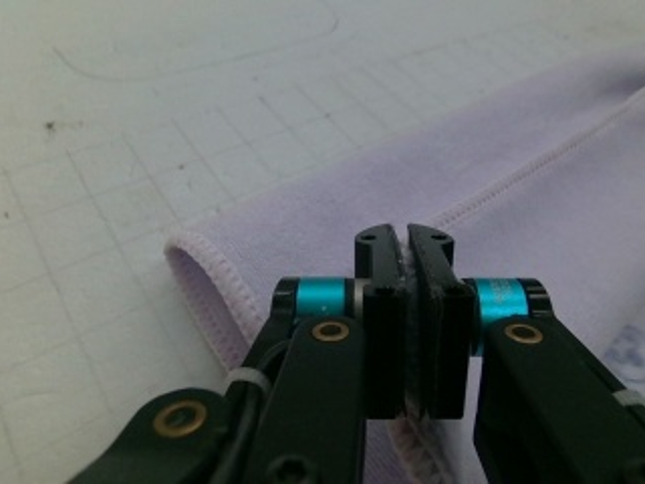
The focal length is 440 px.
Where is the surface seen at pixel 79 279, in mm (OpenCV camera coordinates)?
(-71, 11, 135)

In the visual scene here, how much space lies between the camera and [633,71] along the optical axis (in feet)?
0.784

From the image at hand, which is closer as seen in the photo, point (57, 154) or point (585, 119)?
point (57, 154)

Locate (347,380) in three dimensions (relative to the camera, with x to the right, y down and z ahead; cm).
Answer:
(0.4, 1.9, 6.2)

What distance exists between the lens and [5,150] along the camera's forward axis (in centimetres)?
16.3

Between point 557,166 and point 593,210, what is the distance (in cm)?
2.4

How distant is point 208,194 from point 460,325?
110mm

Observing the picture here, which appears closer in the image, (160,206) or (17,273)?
(17,273)

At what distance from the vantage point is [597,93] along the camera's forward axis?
0.741 ft

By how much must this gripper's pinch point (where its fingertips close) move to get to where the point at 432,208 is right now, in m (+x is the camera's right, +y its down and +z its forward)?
(0.022, -0.020, 0.048)

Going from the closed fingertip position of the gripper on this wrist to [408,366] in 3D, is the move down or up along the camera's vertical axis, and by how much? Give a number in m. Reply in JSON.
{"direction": "down", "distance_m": 0.018}

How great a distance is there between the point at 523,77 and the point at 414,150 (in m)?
0.115

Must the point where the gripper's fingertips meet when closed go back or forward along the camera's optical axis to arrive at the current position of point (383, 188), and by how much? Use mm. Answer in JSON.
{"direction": "forward", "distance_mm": 49}

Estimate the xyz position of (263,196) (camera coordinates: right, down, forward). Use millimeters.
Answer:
(-20, -15, 150)

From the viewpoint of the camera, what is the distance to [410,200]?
16.1 centimetres

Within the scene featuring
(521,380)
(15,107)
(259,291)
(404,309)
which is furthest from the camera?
(15,107)

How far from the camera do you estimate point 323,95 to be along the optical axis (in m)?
0.205

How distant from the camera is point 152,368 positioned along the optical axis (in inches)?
4.77

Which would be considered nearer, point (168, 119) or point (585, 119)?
point (168, 119)

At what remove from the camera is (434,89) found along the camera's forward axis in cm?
22.0

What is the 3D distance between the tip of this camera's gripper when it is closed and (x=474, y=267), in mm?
43

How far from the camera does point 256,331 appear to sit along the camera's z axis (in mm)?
99

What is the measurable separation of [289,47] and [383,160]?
0.326 ft

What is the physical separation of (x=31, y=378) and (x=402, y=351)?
9.6 centimetres

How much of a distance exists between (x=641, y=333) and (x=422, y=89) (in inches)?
5.76

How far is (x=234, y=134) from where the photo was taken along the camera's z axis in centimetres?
18.2

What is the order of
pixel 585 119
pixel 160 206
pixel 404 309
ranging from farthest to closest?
pixel 585 119, pixel 160 206, pixel 404 309
